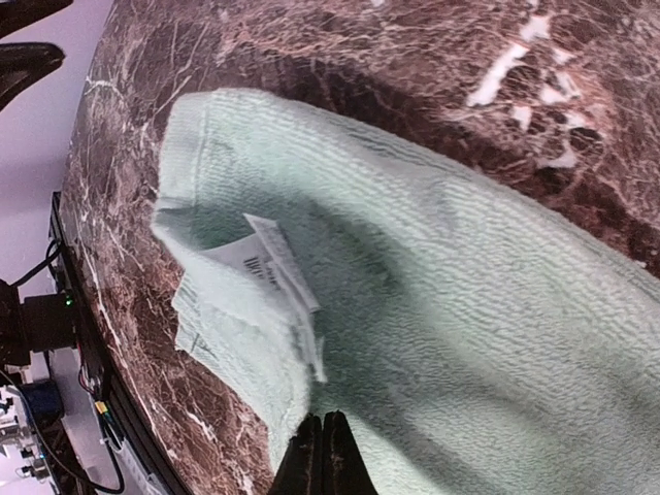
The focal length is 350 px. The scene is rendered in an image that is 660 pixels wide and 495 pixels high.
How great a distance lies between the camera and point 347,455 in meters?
0.07

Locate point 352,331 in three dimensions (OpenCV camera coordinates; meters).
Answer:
(0.009, 0.023, 0.097)

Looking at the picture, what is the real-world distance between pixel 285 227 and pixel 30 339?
352mm

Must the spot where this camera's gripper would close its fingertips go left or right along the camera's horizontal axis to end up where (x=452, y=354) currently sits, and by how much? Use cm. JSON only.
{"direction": "right", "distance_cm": 3.3}

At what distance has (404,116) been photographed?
0.11 meters

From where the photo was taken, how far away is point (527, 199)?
0.08 metres

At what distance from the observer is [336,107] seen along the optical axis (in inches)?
4.80

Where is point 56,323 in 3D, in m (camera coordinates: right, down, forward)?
(-0.282, 0.080, 0.299)

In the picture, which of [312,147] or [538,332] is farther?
[312,147]

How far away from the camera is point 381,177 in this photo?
3.07 inches

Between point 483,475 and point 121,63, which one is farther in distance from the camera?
point 121,63

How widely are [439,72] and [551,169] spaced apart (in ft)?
0.15

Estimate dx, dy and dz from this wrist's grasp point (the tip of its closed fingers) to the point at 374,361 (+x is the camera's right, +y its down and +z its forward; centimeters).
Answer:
(1.5, -2.0, 0.1)

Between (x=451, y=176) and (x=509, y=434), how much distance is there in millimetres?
66

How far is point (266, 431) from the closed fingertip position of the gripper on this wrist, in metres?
0.08

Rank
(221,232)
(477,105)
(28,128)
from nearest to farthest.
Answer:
(477,105), (221,232), (28,128)

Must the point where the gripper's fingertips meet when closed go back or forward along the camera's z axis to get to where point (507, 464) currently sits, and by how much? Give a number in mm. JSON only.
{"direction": "back", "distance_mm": 22}

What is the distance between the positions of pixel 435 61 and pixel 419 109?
0.058 ft

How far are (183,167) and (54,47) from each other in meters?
0.08

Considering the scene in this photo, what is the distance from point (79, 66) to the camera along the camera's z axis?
13.35 inches

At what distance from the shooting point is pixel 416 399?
8.9cm

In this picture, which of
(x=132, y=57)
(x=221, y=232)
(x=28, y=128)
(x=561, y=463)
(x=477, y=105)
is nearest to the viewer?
(x=561, y=463)

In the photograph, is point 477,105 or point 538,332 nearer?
point 538,332

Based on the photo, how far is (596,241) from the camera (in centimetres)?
7.3

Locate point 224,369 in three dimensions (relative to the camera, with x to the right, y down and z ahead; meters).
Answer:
(-0.045, 0.057, 0.154)

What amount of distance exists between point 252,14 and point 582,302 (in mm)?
179

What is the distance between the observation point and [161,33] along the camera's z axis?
205 mm
